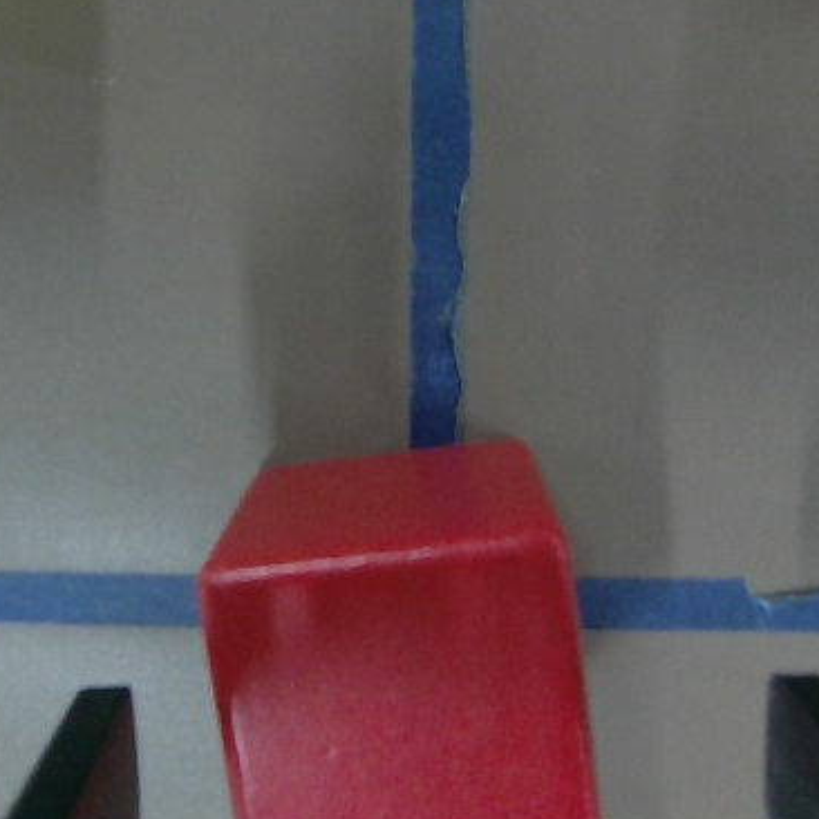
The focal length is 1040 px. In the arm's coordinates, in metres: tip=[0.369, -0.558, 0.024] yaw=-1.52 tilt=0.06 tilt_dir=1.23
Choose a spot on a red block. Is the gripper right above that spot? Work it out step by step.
Red block: at (390, 596)
Where the gripper would land: (443, 703)
Offset right in the picture ≈ -0.007 m
Offset up in the picture ≈ 0.025 m
Picture right, in the arm's axes = (cos(yaw), sin(yaw)) = (cos(-1.52), sin(-1.52)) = (0.051, -0.999)
Picture up, in the arm's axes = (-sin(yaw), cos(yaw)) = (0.999, 0.051)
Move = offset right × picture right + offset up × picture up = -0.007 × (0.051, -0.999) + 0.025 × (0.999, 0.051) = (0.025, 0.008) m
New position = tip + move = (0.369, -0.558) + (0.025, 0.008) = (0.394, -0.550) m
Distance to move = √(0.025² + 0.008²) = 0.026 m
Lined up (within 0.02 m)? 0.026 ≥ 0.02, so no
